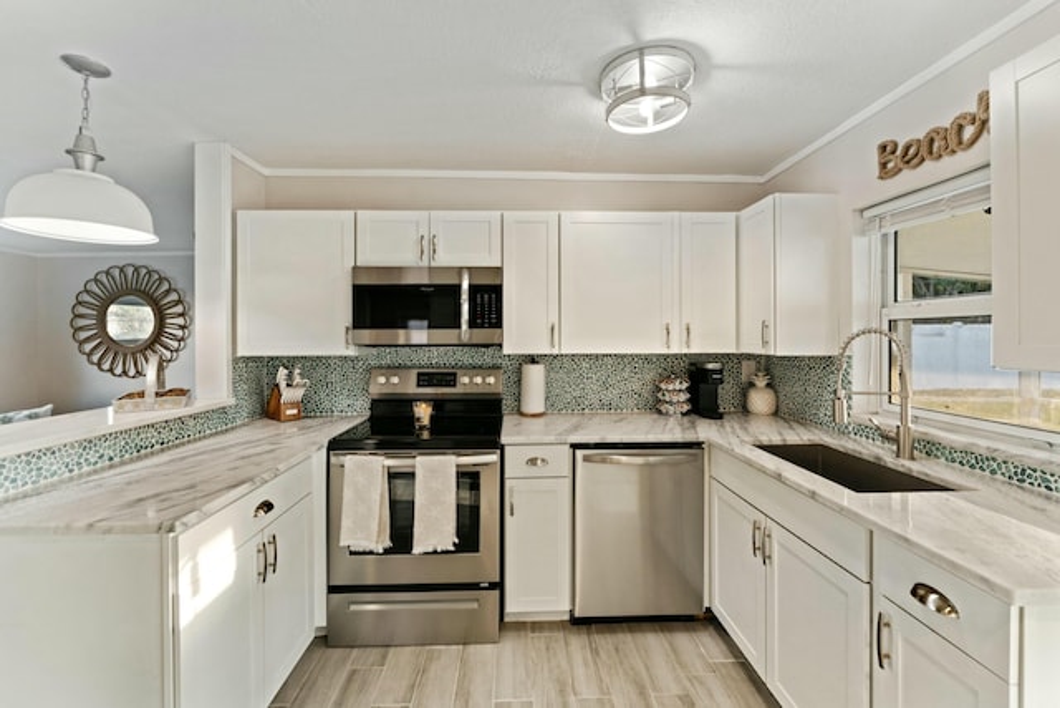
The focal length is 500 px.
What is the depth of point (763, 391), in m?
2.91
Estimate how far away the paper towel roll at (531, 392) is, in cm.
286.7
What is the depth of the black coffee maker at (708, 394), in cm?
282.6
